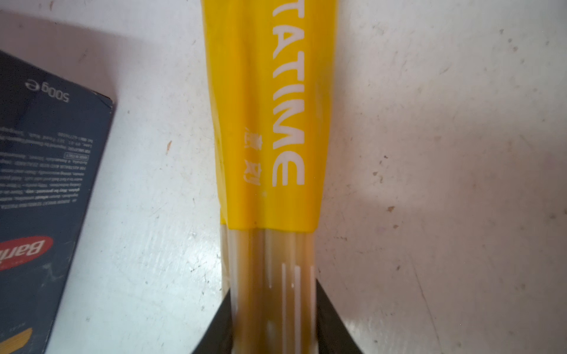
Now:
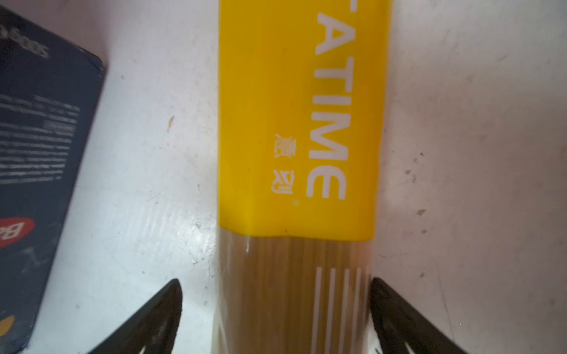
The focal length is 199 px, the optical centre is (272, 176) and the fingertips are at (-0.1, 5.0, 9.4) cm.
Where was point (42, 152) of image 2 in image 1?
[61, 178]
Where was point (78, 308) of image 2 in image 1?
[88, 320]
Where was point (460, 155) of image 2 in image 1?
[419, 155]
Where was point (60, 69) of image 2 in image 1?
[78, 110]
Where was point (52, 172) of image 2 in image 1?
[69, 196]
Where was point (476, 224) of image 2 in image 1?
[441, 216]
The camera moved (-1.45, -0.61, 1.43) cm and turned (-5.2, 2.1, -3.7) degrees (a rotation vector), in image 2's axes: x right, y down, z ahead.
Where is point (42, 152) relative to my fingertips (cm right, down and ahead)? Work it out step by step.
Match in image 1: (61, 178)
Lens distortion: small
Corrected for the turn = (61, 178) rotated by (5.2, -2.1, 3.7) degrees = (44, 145)
Shift in y = 145 - 152 = -7 px, too small to triangulate
Estimated depth ≈ 10.6 cm
Right of the camera = (x - centre x) * depth / focal length = (42 - 272) * 10.6 / 199 = -12.3 cm
Down from the camera = (y - centre y) * depth / focal length = (152 - 176) * 10.6 / 199 = -1.3 cm
From the fingertips = (right, down, depth) - fingertips = (-12.3, -1.3, 10.6) - (-0.1, 5.0, 9.4) = (-12.2, -6.3, 1.2) cm
Is that point where the fingertips would close? no
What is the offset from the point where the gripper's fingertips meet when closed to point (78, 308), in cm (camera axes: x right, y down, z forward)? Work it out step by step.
Match in image 1: (88, 320)
Lens distortion: small
Corrected for the turn = (88, 320) rotated by (5.2, -2.1, 3.7) degrees = (77, 287)
Shift in y = 287 - 308 = -21 px
Pixels from centre = 287 - 176 = 111 px
Depth = (focal length * move down - pixels from centre * move ahead) / shift = (199 * (-0.61) - 111 * 1.43) / (-21) = (-121.39 - 158.73) / (-21) = -280.12 / (-21) = 13.3 cm
Right of the camera ≈ -13.0 cm
Down from the camera ≈ 8.3 cm
From the fingertips = (right, down, depth) - fingertips = (-13.0, 8.3, 13.3) - (-0.1, 5.0, 9.4) = (-12.9, 3.3, 3.9) cm
Is that point where the fingertips would close? no
